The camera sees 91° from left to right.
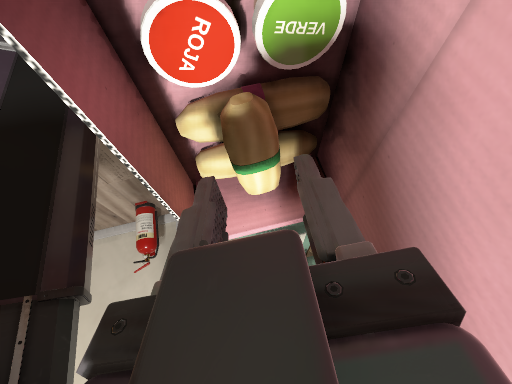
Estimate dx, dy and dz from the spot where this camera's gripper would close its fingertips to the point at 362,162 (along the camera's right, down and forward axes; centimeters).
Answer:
(8.2, -1.8, 3.8)

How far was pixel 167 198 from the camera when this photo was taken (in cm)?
17.9

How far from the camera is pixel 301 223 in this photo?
527 mm

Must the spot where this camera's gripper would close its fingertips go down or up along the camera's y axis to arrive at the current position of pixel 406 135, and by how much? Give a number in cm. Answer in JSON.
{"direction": "up", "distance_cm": 2.7}

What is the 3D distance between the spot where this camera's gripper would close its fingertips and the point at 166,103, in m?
0.095

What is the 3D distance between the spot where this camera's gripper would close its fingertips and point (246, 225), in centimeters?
11.0

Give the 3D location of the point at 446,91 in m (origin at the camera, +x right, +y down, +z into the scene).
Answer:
(0.083, -0.044, 0.109)

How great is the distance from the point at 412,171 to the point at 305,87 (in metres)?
0.091

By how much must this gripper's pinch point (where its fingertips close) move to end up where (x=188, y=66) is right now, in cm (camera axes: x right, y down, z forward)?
(-3.8, -6.3, -2.4)

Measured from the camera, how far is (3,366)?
368 mm

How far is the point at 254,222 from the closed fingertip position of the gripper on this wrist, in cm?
10.9

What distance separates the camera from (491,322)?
0.114 m

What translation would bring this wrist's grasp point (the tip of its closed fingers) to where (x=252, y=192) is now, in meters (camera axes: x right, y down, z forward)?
(-0.005, 0.005, 0.081)

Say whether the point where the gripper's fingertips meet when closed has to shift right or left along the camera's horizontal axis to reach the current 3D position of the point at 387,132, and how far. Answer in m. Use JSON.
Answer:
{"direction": "right", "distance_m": 0.081}

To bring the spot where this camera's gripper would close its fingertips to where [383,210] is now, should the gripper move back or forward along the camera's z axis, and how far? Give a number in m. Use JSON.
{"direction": "forward", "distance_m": 0.024}

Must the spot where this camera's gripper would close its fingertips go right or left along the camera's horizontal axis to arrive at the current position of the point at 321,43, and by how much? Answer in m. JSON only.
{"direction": "right", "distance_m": 0.035}

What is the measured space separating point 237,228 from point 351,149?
0.133 metres

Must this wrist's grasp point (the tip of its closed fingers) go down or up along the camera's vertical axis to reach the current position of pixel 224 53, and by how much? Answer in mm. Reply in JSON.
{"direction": "up", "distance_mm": 69}

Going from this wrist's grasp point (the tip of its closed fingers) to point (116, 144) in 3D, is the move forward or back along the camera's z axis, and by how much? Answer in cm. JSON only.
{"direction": "back", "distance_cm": 3.9}

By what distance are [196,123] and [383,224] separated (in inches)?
6.17
